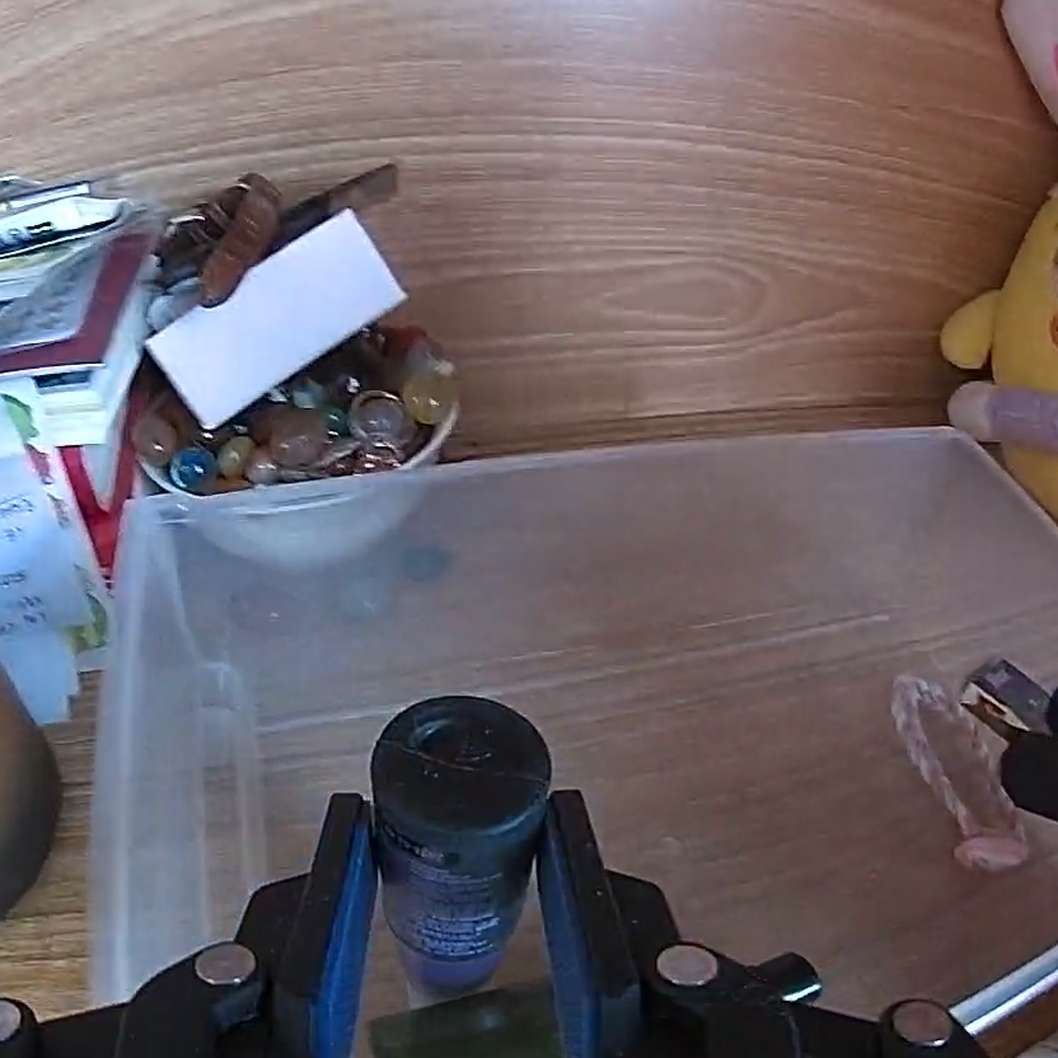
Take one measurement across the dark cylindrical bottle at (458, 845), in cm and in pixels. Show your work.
True size ~ 2.3 cm
Edges: (377, 845), (535, 845)
Size in the image = 535 - 377 = 158 px
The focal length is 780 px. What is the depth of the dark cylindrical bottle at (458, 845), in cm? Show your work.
Depth = focal length * true size / size in the image = 780 * 2.3 / 158 = 11.4 cm
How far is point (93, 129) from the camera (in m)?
0.21
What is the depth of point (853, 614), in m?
0.26
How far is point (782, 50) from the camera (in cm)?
23.4
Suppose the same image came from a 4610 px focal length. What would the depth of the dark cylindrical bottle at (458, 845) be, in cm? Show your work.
Depth = focal length * true size / size in the image = 4610 * 2.3 / 158 = 67.1 cm
